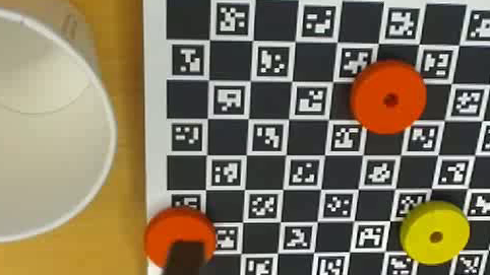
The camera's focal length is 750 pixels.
To grasp the round orange block located at (388, 91), what opening width is needed in cm? Just the number.
3.6

open gripper how much for the round yellow block located at (433, 230) in cm? Just the number.
3.6

What's the camera's distance to the round yellow block located at (433, 230) in cm? Just the number.
39.8

How far apart are the round orange block located at (388, 91) and the round yellow block located at (433, 230) in real space, point to point in cm? Just the number.
8.8

